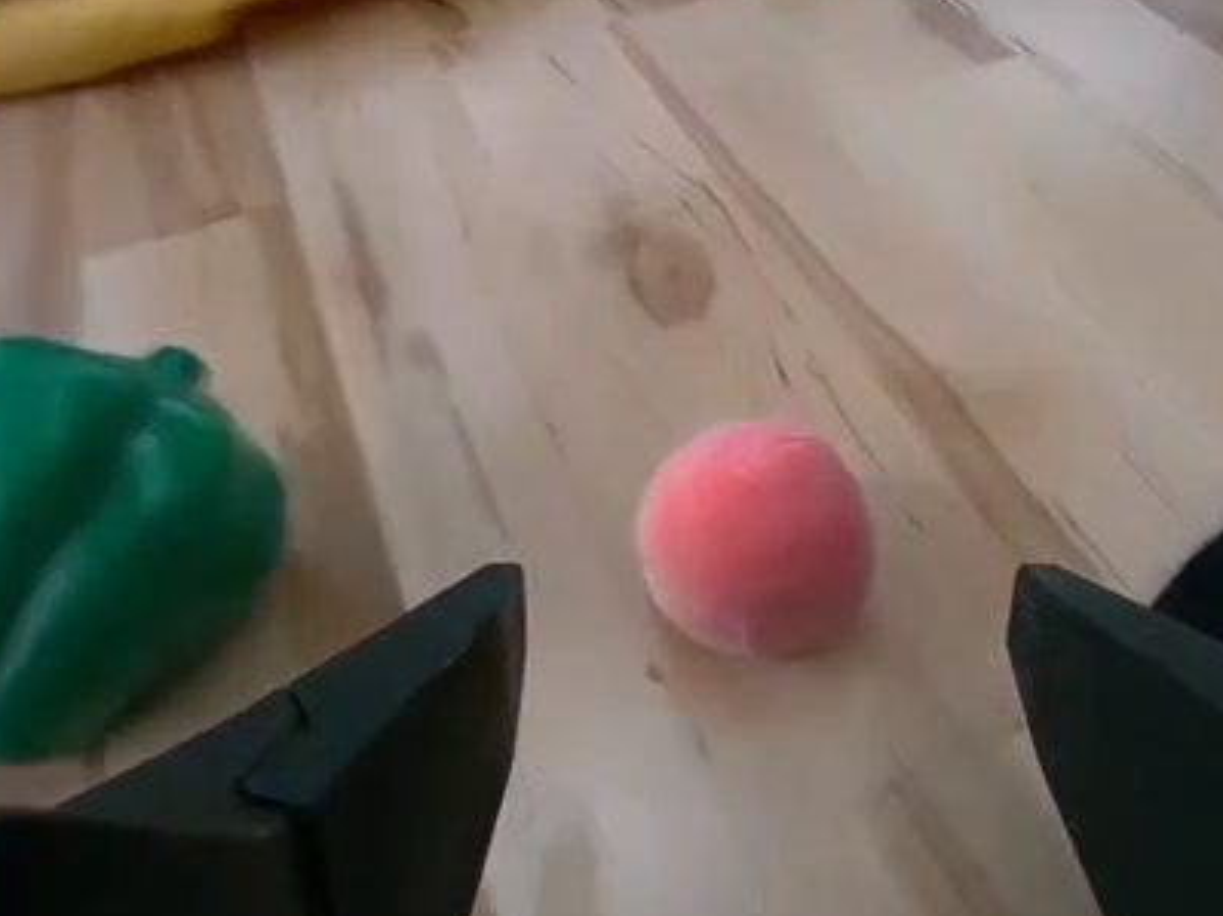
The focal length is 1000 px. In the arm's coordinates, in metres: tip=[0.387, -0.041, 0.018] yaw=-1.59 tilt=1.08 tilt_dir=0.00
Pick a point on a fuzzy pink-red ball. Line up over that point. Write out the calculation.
Fuzzy pink-red ball: at (758, 559)
Spot straight below the gripper: (788, 750)
Error right in the image: about -0.003 m
Error up in the image: about 0.017 m
Image right, in the arm's axes = (cos(yaw), sin(yaw)) = (cos(-1.59), sin(-1.59)) = (-0.019, -1.000)
Image up, in the arm's axes = (-sin(yaw), cos(yaw)) = (1.000, -0.019)
Move = error right * image right + error up * image up = -0.003 * (-0.019, -1.000) + 0.017 * (1.000, -0.019) = (0.017, 0.003) m
Goal = tip + move = (0.387, -0.041) + (0.017, 0.003) = (0.404, -0.038) m
Length of the move = sqrt(0.017^2 + 0.003^2) = 0.017 m
Lined up already (within 0.02 m)? 0.017 < 0.02, so yes
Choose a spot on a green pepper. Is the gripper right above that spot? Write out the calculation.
Green pepper: at (75, 525)
Spot straight below the gripper: (788, 750)
Error right in the image: about -0.086 m
Error up in the image: about 0.013 m
Image right, in the arm's axes = (cos(yaw), sin(yaw)) = (cos(-1.59), sin(-1.59)) = (-0.019, -1.000)
Image up, in the arm's axes = (-sin(yaw), cos(yaw)) = (1.000, -0.019)
Move = error right * image right + error up * image up = -0.086 * (-0.019, -1.000) + 0.013 * (1.000, -0.019) = (0.015, 0.086) m
Goal = tip + move = (0.387, -0.041) + (0.015, 0.086) = (0.402, 0.045) m
Length of the move = sqrt(0.015^2 + 0.086^2) = 0.087 m
Lined up (within 0.02 m)? 0.087 >= 0.02, so no
